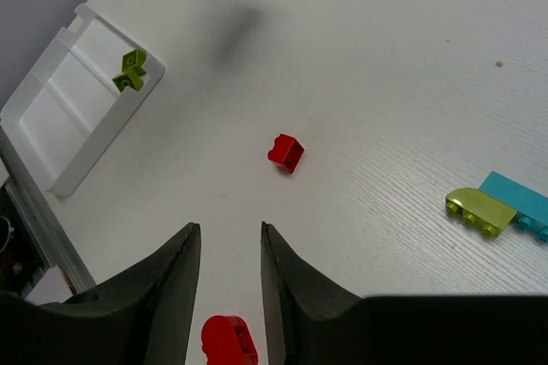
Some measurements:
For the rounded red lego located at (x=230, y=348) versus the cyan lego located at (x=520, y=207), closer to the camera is the cyan lego.
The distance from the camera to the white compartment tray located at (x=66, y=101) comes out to 26 inches.
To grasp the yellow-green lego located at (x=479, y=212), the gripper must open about 1 inch.
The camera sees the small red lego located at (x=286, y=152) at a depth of 15 inches.
